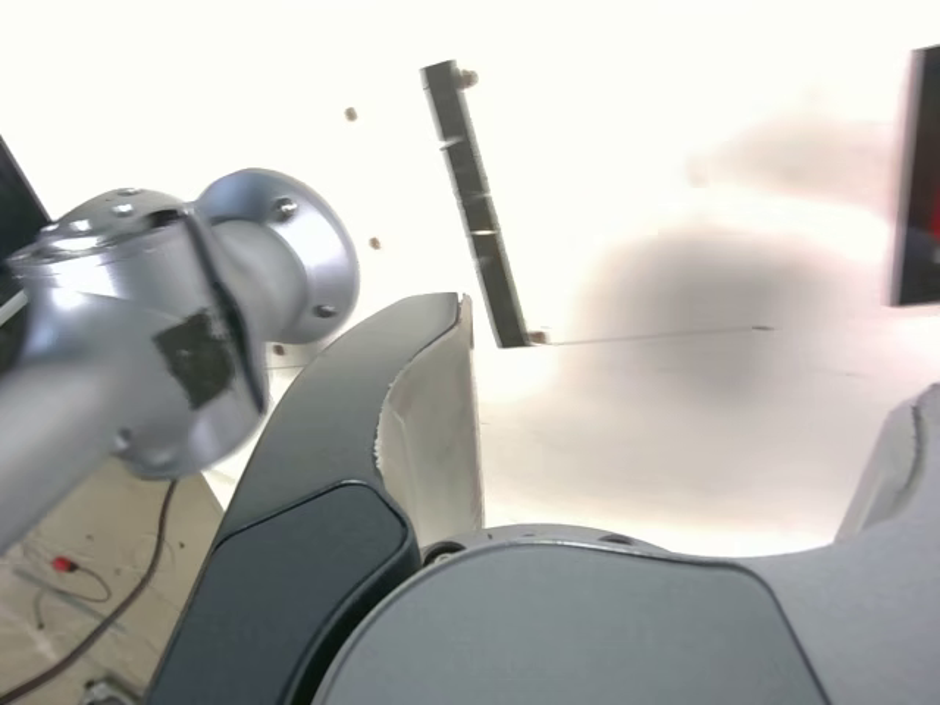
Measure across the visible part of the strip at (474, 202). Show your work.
Real span ≈ 14.9 cm
Edge pixels: (438, 64), (513, 347)
Span in pixels = √((513 - 438)² + (347 - 64)²) = 293 px
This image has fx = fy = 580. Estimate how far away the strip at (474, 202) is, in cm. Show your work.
Distance from the camera = focal length · real span / span in pixels = 580 · 14.9 / 293 = 29.5 cm
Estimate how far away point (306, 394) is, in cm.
8.9
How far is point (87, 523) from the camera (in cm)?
204.7
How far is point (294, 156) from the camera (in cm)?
30.3
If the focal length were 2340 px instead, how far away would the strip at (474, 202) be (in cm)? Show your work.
Distance from the camera = focal length · real span / span in pixels = 2340 · 14.9 / 293 = 119.0 cm
